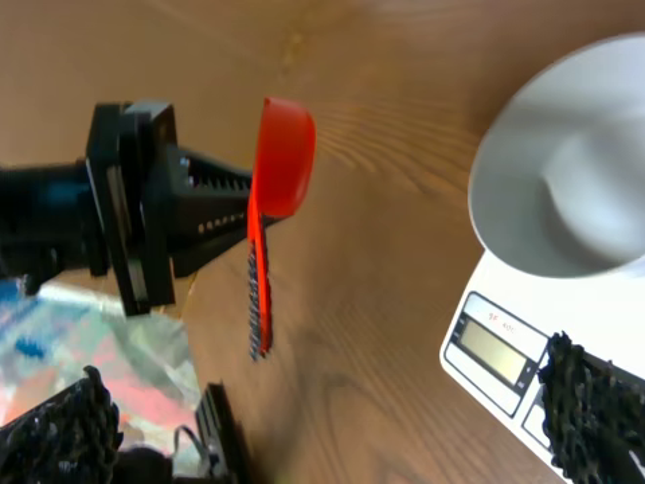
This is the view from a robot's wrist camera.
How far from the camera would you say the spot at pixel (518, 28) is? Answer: It's roughly 38.1 centimeters from the lens.
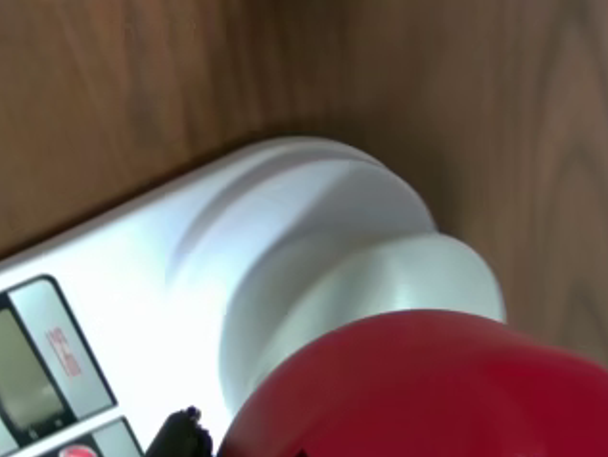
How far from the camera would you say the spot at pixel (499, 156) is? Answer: It's roughly 36.0 centimeters from the lens.
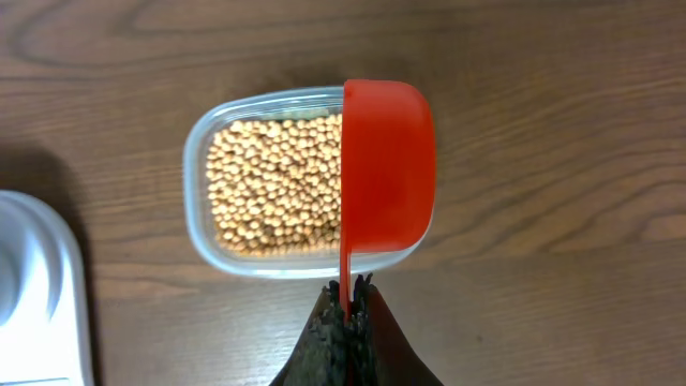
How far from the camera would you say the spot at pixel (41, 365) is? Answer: It's roughly 28.7 centimeters from the lens.
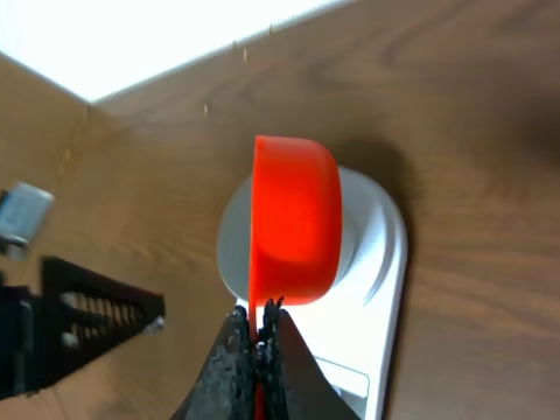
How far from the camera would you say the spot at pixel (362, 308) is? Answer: It's roughly 29.2 centimeters from the lens.
